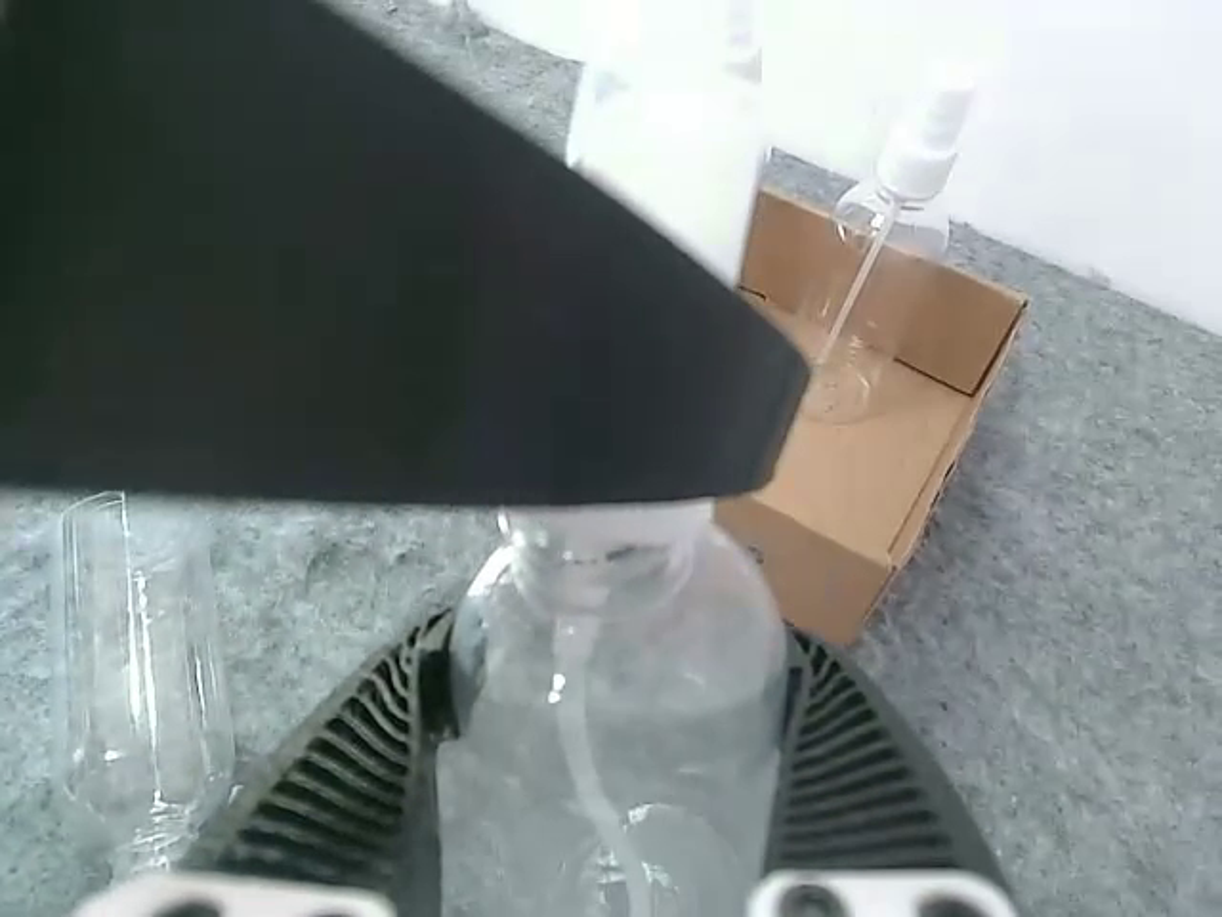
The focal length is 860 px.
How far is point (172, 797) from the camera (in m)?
0.237
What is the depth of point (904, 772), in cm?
9.1
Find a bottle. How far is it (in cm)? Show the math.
Location: (608, 768)
Edges: (457, 709), (781, 709)
Size in pixels = 781 − 457 = 324 px
Physical size ≈ 4.2 cm
Depth = focal length × physical size / size in pixels = 860 × 4.2 / 324 = 11.1 cm
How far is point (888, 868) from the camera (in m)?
0.079
